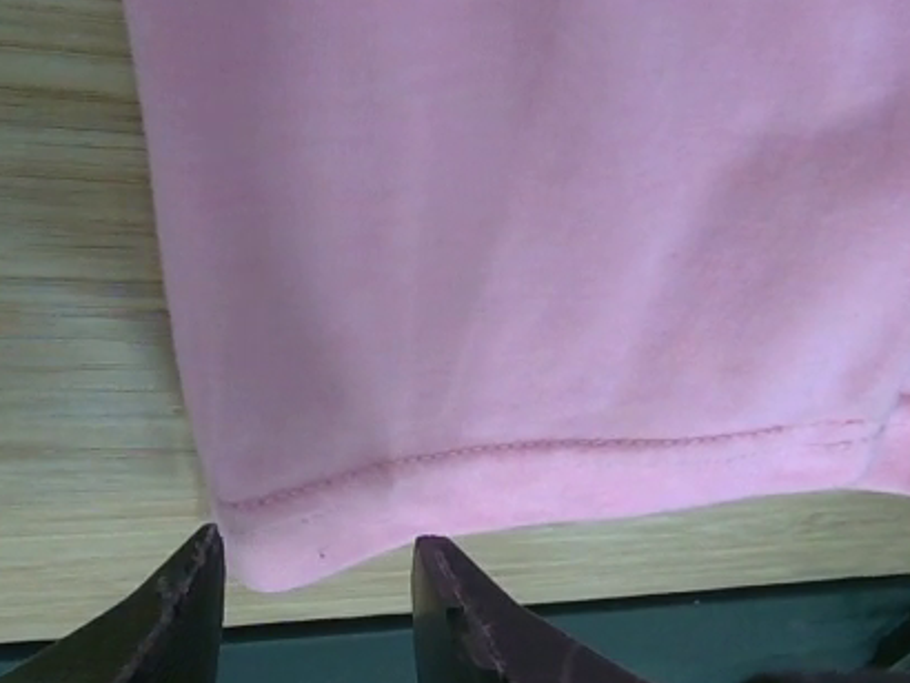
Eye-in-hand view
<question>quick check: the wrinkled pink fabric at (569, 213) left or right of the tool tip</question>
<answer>right</answer>
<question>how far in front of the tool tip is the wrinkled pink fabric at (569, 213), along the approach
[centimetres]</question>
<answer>about 2.5 cm</answer>
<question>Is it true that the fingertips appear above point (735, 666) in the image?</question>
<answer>yes</answer>
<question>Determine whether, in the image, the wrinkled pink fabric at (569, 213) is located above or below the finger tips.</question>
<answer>above</answer>
